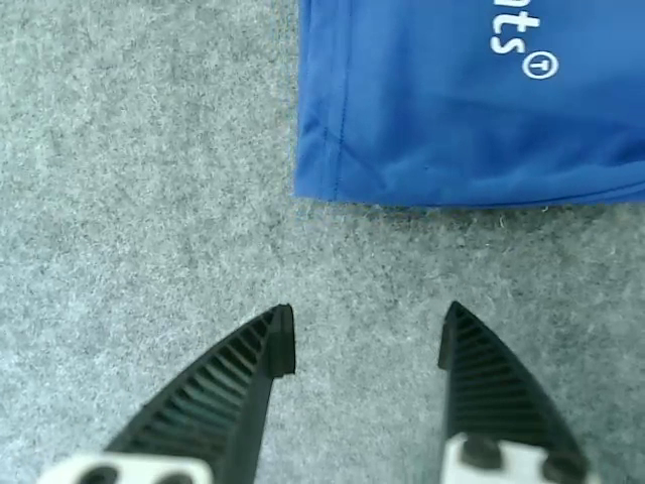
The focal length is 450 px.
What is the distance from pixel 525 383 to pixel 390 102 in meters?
0.13

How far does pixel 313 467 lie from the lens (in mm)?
218

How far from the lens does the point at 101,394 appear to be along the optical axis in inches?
9.11

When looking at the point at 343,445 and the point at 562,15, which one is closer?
the point at 562,15

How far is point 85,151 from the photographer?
225 mm

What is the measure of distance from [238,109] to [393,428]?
0.17 metres

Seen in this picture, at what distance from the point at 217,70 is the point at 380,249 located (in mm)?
114

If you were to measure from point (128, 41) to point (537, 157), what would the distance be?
19.4cm

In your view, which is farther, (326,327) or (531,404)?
(326,327)

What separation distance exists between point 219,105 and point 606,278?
0.622 feet

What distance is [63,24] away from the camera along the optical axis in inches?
8.81

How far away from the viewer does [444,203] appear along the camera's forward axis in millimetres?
189

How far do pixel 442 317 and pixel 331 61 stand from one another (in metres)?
0.12

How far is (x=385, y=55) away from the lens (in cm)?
18.9

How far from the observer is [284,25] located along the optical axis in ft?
0.69

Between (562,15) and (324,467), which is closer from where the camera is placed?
(562,15)

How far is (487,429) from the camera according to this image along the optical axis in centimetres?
8.2

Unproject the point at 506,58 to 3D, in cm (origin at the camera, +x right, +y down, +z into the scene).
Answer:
(7.5, -7.5, 18.6)

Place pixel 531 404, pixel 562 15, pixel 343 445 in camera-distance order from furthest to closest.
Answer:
pixel 343 445 → pixel 562 15 → pixel 531 404

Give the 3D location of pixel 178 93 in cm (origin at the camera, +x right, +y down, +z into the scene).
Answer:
(-6.8, -7.1, 21.7)

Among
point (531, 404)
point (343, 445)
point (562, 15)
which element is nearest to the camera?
point (531, 404)

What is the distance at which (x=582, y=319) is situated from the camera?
0.20 metres

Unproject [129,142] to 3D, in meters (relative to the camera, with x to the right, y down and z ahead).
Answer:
(-0.093, -0.049, 0.222)
